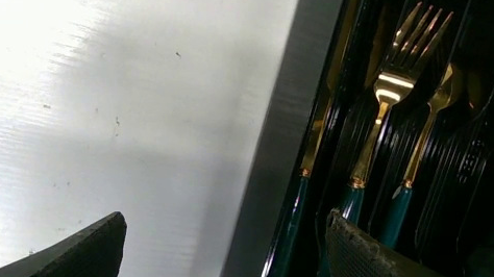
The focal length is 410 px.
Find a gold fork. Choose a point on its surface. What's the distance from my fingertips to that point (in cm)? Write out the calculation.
Where the fingertips would meet: at (223, 219), depth ≈ 14.9 cm
Gold fork: at (414, 44), depth ≈ 22.1 cm
Forward = object depth - fingertip depth = 22.1 - 14.9 = 7.2 cm
Right of the fingertips ≈ 10.1 cm
Down from the fingertips ≈ -8.7 cm
Total distance = √(forward² + right² + down²) = √(7.2² + 10.1² + (-8.7)²) = 15.2 cm
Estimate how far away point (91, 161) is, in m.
0.22
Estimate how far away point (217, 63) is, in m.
0.23
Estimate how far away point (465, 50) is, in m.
0.27
